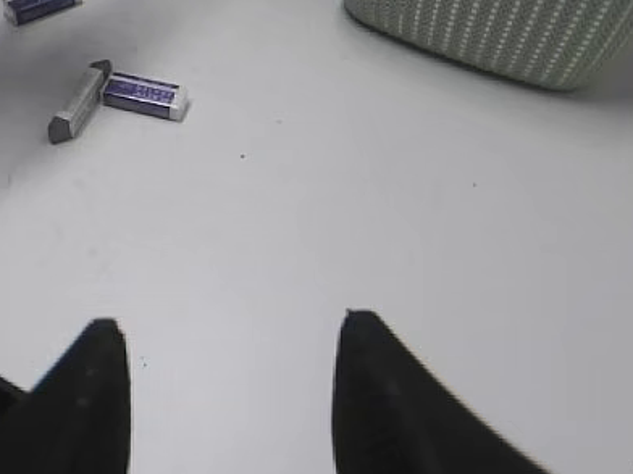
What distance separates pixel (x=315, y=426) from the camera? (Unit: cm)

35.6 centimeters.

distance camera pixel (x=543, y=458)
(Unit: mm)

360 millimeters.

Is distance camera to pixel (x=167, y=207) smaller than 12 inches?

No.

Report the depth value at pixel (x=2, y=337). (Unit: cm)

36.5 centimeters.

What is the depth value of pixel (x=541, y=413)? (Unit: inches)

14.7 inches.

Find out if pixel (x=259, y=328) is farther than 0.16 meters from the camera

Yes.

